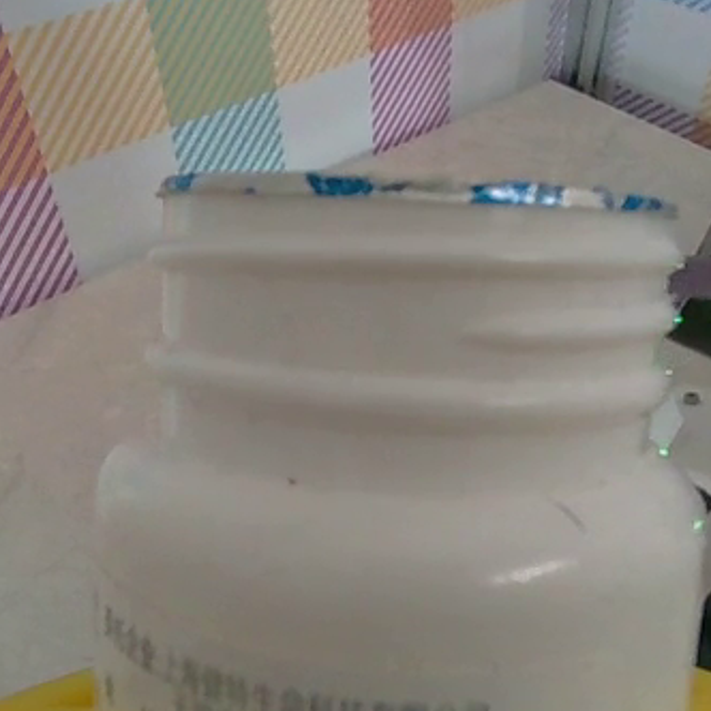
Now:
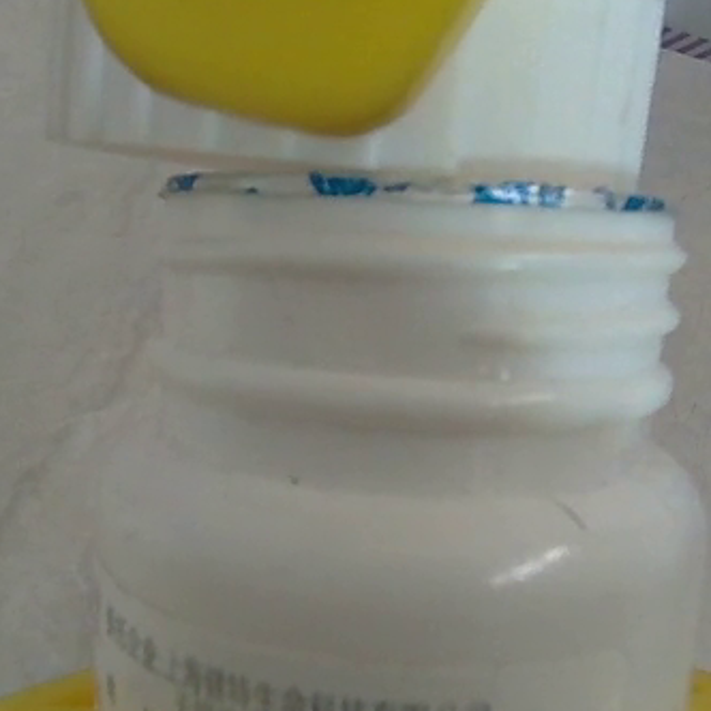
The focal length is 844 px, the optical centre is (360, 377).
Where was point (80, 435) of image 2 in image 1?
hidden
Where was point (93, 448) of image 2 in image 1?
hidden
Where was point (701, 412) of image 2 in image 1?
out of view
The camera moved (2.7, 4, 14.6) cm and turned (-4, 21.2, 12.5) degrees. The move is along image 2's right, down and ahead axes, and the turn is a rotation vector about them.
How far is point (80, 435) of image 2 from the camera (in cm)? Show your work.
Same point in image 1: hidden, so can't triangulate
Depth ≈ 26.7 cm
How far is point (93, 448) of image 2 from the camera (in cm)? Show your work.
Same point in image 1: hidden, so can't triangulate
Depth ≈ 26.4 cm
